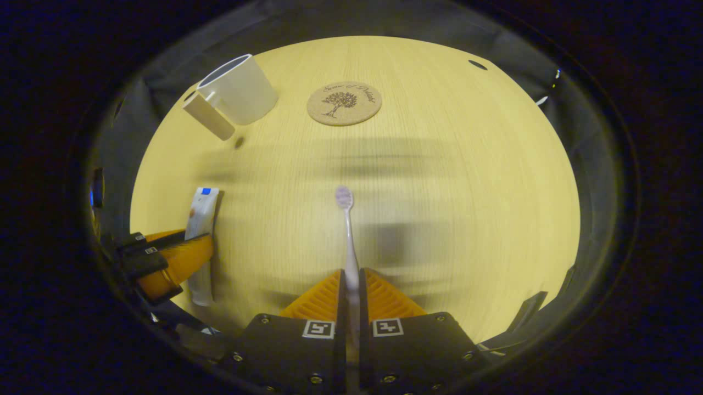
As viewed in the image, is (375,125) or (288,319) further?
(375,125)

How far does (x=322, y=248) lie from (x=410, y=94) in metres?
0.233

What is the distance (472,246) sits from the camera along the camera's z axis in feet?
0.461

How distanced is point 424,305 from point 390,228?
96 mm

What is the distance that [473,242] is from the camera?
0.462ft

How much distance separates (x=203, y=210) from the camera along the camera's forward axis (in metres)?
0.146

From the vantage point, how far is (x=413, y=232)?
0.489 feet

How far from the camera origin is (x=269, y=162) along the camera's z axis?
17.4cm

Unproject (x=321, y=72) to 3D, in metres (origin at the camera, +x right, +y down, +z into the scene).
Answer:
(-0.051, -0.237, 0.205)

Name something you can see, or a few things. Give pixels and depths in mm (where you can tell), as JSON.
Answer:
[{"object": "tube", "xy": [200, 219]}, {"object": "toothbrush", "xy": [347, 236], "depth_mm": 151}, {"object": "cup", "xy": [239, 88], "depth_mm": 126}]

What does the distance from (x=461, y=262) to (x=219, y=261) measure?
266 millimetres

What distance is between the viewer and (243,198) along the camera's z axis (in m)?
0.168

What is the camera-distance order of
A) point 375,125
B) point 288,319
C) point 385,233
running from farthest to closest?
point 375,125
point 385,233
point 288,319

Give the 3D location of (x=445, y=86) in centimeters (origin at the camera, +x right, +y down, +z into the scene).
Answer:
(13.8, -19.7, 18.0)

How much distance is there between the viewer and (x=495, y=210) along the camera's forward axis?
144 mm

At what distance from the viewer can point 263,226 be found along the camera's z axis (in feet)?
0.524

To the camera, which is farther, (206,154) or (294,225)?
(206,154)

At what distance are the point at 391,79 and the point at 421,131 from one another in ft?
0.382
